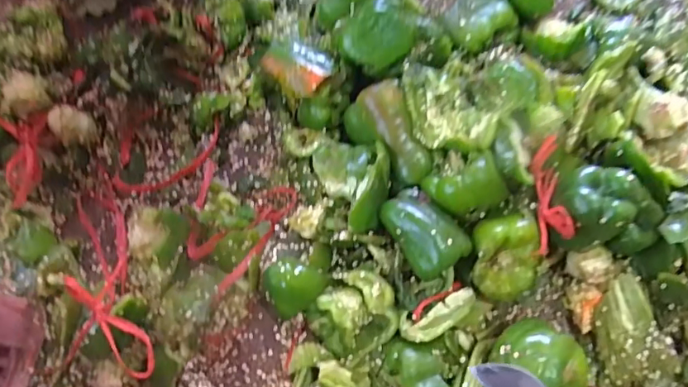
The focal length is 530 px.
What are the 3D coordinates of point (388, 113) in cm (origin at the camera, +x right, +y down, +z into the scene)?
(4.4, -7.9, 53.0)

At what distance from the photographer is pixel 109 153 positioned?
22.67 inches

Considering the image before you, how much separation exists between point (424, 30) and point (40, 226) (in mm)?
451

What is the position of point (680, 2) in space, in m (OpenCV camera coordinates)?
(0.404, -0.229, 0.642)

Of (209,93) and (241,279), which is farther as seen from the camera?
(209,93)

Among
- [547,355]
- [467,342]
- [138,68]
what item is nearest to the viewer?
[547,355]

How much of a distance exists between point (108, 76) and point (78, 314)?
0.810ft

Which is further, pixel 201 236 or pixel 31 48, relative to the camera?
pixel 31 48

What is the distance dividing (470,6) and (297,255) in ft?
1.126

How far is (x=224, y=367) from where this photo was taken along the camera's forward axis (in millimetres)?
518

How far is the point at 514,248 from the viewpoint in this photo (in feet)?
1.594

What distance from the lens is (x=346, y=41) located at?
1.752 ft

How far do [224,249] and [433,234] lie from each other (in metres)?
0.200

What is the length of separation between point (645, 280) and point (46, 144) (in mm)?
618

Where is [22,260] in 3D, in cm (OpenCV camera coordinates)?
(-31.7, 6.6, 52.8)

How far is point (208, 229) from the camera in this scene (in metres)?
0.520

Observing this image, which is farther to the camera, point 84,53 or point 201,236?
point 84,53

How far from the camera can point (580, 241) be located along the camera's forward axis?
0.475 m

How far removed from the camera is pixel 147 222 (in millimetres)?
505

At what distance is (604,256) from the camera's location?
1.651ft

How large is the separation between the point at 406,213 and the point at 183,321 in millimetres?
233

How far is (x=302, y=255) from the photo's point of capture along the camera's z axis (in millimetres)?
506

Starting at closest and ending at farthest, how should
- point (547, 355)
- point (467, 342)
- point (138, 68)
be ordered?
1. point (547, 355)
2. point (467, 342)
3. point (138, 68)
